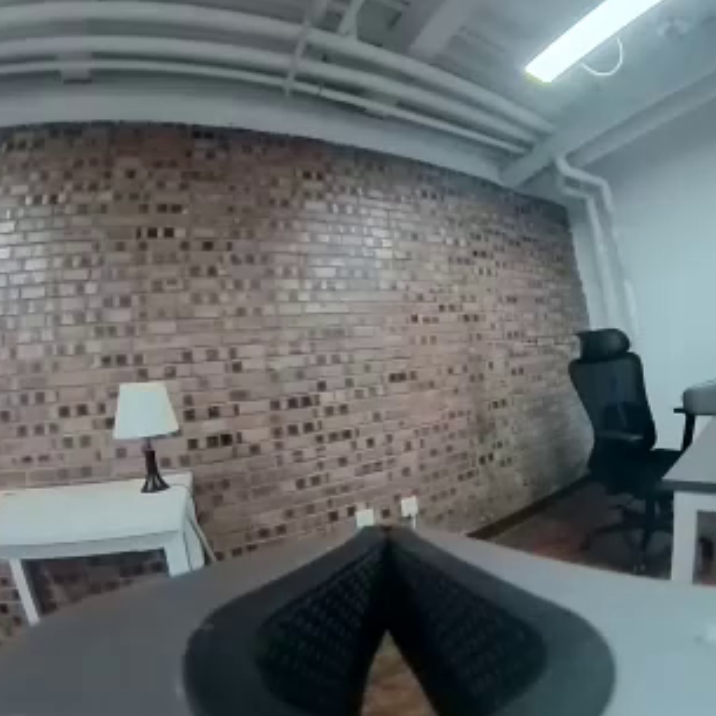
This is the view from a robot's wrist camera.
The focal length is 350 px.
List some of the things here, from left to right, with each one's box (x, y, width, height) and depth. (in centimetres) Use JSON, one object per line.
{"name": "white table lamp", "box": [113, 383, 65, 110], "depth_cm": 100.1}
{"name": "black office chair", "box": [568, 329, 110, 223], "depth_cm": 175.7}

